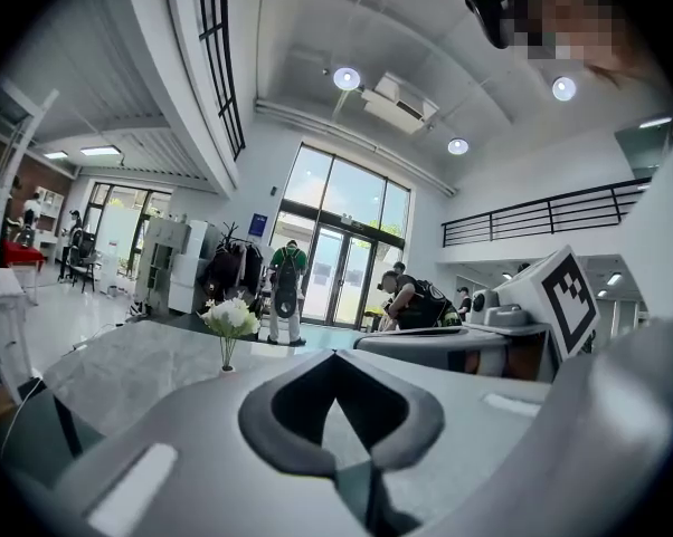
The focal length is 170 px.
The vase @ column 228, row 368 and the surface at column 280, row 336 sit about 2.45m from each other.
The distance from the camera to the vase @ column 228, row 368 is 0.35m.
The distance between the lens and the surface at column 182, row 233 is 2.35m.
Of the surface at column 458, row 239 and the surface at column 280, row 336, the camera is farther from the surface at column 458, row 239.
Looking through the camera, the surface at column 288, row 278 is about 2.29m away.
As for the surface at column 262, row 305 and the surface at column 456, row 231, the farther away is the surface at column 456, row 231.
